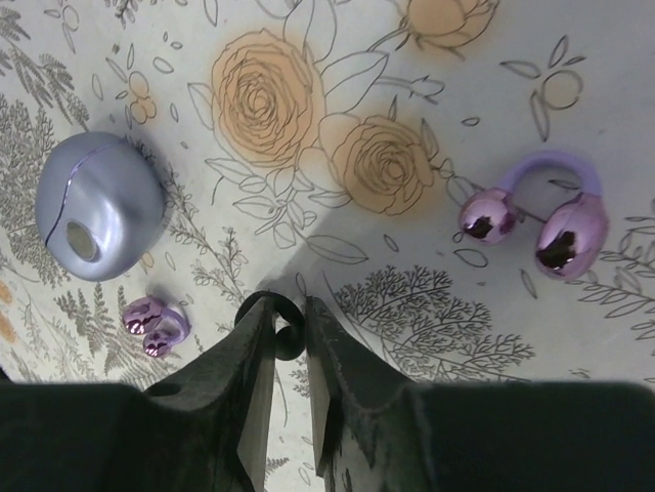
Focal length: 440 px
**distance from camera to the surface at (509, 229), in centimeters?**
Close to 10.6 cm.

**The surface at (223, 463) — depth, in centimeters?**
It's about 5.6 cm away.

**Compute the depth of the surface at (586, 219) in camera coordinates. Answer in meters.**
Somewhere near 0.093 m.

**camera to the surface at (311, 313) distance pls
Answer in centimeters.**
Around 12.6 cm.

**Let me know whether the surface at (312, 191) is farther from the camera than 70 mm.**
yes

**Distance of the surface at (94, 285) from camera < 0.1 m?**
no

